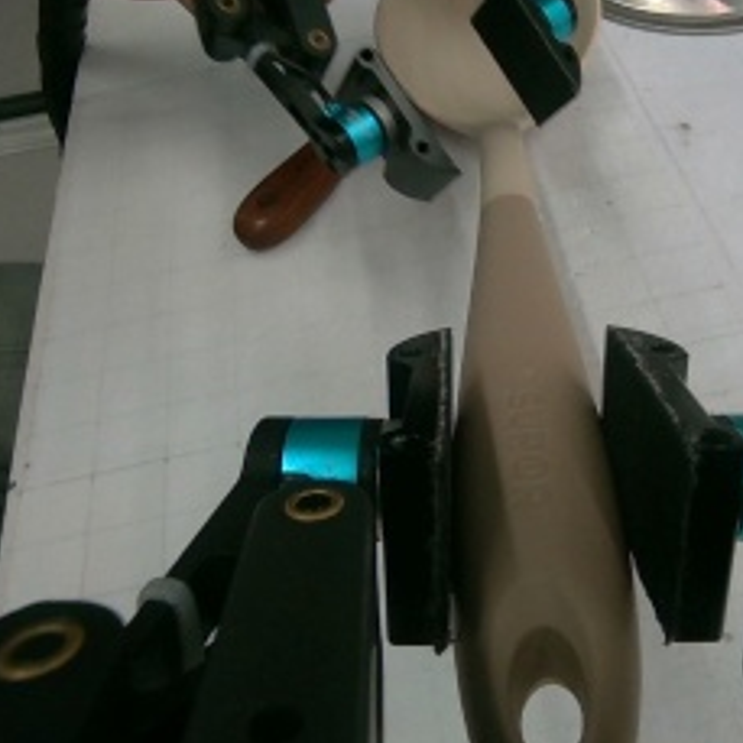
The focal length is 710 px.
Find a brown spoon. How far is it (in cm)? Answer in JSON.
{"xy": [287, 196], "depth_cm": 26.4}
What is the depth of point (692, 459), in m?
0.069
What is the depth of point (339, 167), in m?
0.232
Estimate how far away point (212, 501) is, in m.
0.212
